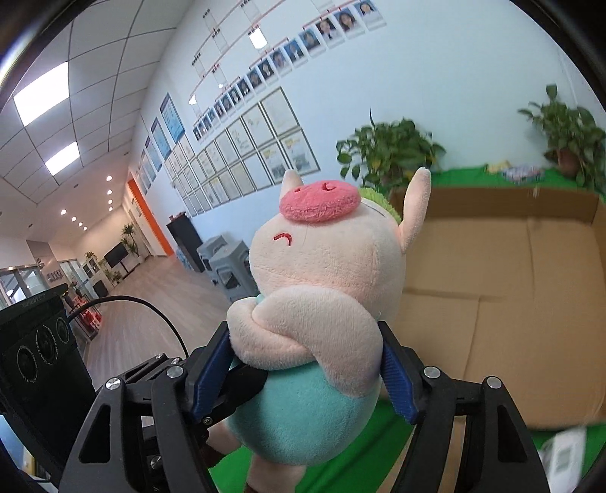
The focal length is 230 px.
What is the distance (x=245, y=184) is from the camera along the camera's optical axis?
2140mm

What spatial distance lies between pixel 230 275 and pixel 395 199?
2.008m

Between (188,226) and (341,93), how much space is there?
313.2cm

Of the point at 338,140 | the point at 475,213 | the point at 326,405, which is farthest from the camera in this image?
the point at 338,140

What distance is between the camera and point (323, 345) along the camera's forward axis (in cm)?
8.7

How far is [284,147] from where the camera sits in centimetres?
157.5

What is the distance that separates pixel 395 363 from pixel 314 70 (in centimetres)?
151.7

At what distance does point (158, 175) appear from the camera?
3.336 metres

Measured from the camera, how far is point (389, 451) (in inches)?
8.31

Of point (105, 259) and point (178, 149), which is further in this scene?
point (105, 259)

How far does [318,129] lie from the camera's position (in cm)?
131.6

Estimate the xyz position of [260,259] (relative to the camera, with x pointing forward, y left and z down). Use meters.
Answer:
(0.116, 0.022, -0.001)

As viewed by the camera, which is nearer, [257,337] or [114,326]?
[257,337]

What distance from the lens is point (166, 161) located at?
288.5 cm

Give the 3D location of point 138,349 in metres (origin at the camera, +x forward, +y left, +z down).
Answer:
(2.293, 2.131, 1.120)

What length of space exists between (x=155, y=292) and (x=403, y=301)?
4.476m

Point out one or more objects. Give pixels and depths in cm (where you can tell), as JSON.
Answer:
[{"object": "wood-look floor", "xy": [140, 330], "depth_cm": 270.6}, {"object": "pale white wall", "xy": [436, 76]}]

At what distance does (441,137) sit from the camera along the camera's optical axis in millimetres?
885
